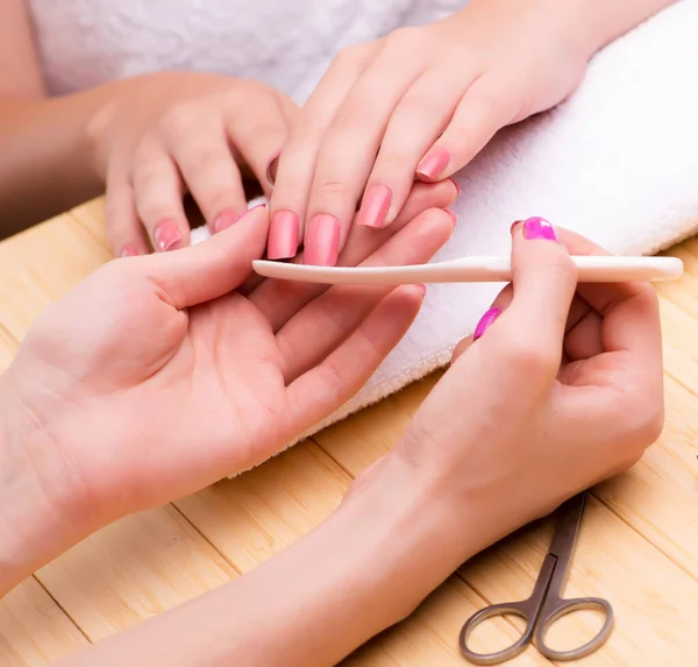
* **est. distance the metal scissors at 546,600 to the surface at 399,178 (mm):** 170
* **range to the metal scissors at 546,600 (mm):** 476
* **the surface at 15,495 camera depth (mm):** 508
